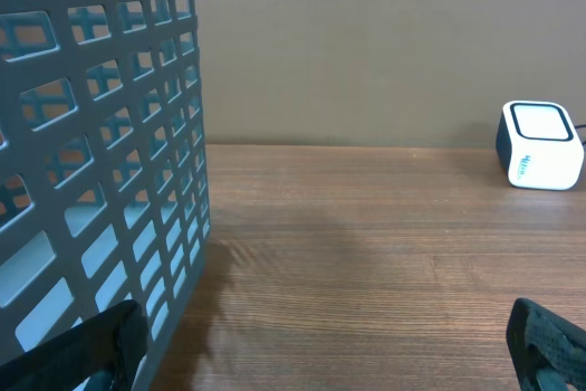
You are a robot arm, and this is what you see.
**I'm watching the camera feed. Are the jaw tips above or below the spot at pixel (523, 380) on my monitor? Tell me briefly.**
The jaw tips appear above the spot at pixel (523, 380) in the picture.

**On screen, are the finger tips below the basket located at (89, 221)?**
Yes.

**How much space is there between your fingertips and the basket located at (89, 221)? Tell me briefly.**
Looks like 4.7 inches.

